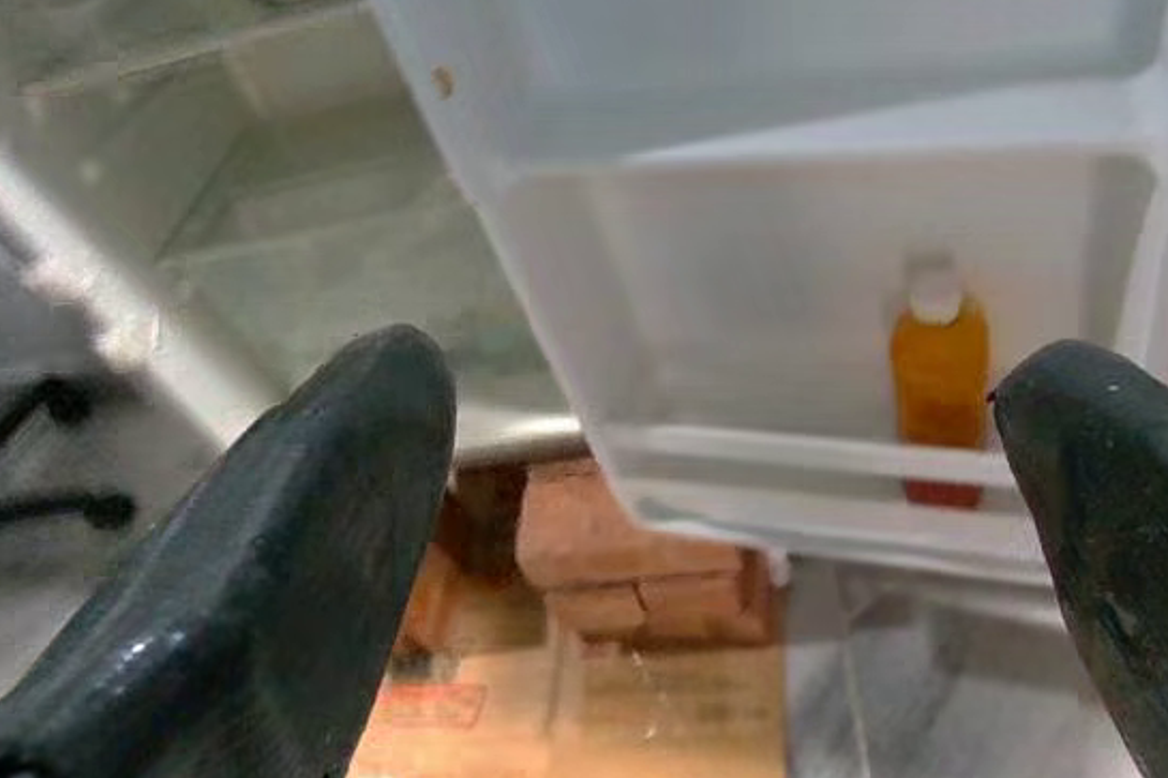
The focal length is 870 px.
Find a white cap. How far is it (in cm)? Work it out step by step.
Position in the image: (935, 283)
Edge pixels: (909, 289), (963, 289)
Apparent size = 963 - 909 = 54 px
Real size ≈ 3.0 cm
Depth = focal length · real size / apparent size = 870 · 3.0 / 54 = 48.3 cm
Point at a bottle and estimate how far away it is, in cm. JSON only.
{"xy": [939, 341], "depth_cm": 51.5}
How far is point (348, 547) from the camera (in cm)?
7.2
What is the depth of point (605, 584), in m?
0.838
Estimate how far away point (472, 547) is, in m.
1.054
